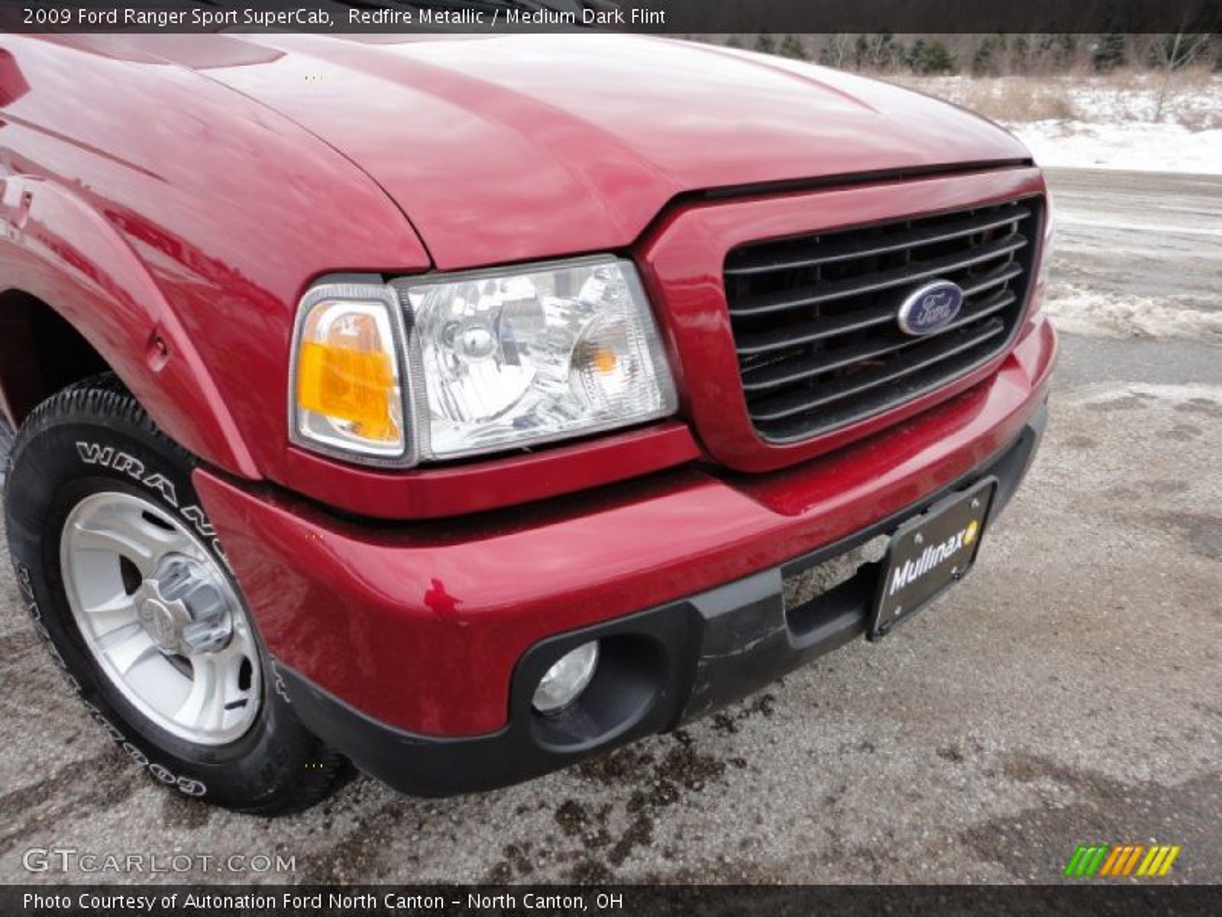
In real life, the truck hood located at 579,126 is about 1.2m long.
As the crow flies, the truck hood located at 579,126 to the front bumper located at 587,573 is 0.6m.
